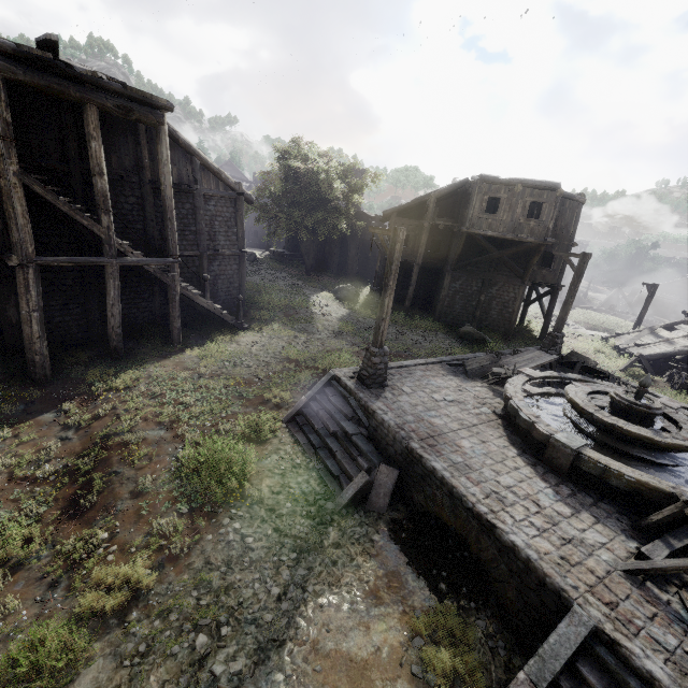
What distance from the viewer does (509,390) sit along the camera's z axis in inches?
401

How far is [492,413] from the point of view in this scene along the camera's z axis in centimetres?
1034

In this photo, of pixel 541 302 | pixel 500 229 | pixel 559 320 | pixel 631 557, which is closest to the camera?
pixel 631 557

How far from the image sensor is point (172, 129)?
14.6 m

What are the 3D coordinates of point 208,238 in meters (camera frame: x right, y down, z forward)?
(-6.88, -5.36, 17.41)

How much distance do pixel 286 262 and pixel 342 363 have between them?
25231 millimetres

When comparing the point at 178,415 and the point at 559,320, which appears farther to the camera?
the point at 559,320

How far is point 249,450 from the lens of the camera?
9172 mm

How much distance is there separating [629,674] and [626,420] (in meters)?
6.26

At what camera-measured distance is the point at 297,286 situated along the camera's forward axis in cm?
2739

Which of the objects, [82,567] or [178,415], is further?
[178,415]

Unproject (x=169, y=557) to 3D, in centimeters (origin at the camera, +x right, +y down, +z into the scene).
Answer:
(-331, 405, 653)

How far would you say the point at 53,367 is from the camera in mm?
12383

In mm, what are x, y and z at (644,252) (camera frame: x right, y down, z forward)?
(54917, -16799, 62875)

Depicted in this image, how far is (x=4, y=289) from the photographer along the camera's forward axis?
1184cm

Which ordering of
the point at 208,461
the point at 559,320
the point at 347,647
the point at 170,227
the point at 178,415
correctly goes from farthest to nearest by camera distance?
the point at 559,320 > the point at 170,227 > the point at 178,415 > the point at 208,461 > the point at 347,647

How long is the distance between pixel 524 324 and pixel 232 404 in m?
23.6

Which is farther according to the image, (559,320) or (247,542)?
(559,320)

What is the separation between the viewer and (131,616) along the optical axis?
5.55 m

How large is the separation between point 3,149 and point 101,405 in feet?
24.8

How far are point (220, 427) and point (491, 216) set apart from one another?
18.9 meters

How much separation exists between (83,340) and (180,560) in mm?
11695

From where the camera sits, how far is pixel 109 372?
12.3 meters
